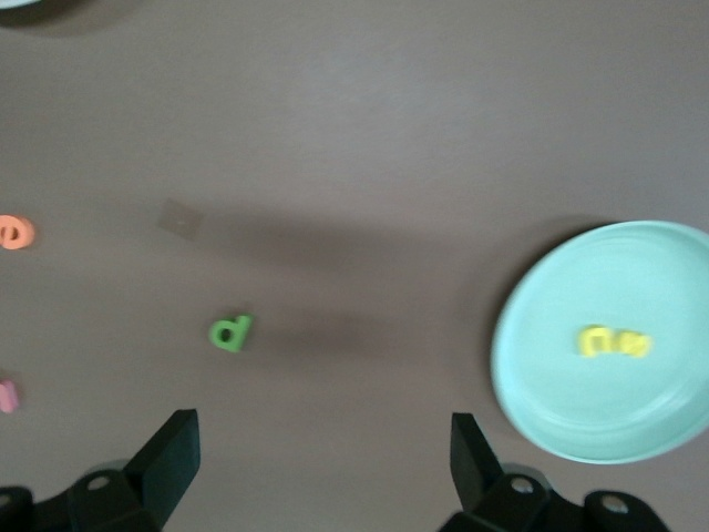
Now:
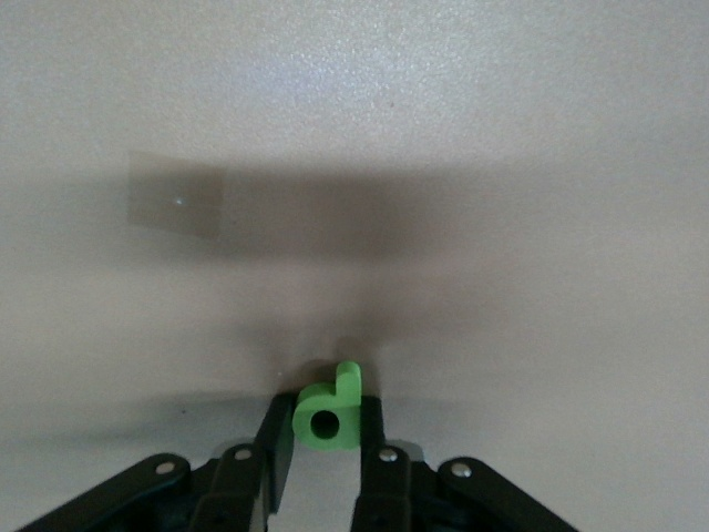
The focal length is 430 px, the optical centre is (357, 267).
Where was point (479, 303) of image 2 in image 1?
[300, 293]
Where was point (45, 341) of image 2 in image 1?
[104, 269]
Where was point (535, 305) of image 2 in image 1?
[324, 300]
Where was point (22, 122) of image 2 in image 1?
[125, 177]
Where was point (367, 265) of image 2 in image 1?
[254, 267]
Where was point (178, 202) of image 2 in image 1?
[180, 223]
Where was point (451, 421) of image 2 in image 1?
[280, 346]
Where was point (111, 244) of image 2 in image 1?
[147, 233]
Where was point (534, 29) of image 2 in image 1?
[335, 191]
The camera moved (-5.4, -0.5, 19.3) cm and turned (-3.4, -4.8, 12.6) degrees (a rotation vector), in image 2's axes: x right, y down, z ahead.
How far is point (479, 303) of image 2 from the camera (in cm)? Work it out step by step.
Match in image 1: (300, 293)
Lens distortion: small
Corrected for the turn = (300, 293) rotated by (3.4, 4.8, -12.6) degrees = (340, 275)
Parallax in x = 340 - 479 = -139 px
Pixels from centre = 340 - 357 = -17 px
Depth = (focal length × move right - pixels from centre × move ahead) / parallax = (430 × (-5.4) - (-17) × 19.3) / (-139) = (-2322 - (-328.1)) / (-139) = -1993.9 / (-139) = 14.3 cm
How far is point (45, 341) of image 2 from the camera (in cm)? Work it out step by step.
Match in image 1: (104, 269)
Lens distortion: small
Corrected for the turn = (104, 269) rotated by (3.4, 4.8, -12.6) degrees = (154, 293)
Parallax in x = 154 - 45 = 109 px
Pixels from centre = 154 - 357 = -203 px
Depth = (focal length × move right - pixels from centre × move ahead) / parallax = (430 × (-5.4) - (-203) × 19.3) / 109 = (-2322 - (-3917.9)) / 109 = 1595.9 / 109 = 14.6 cm
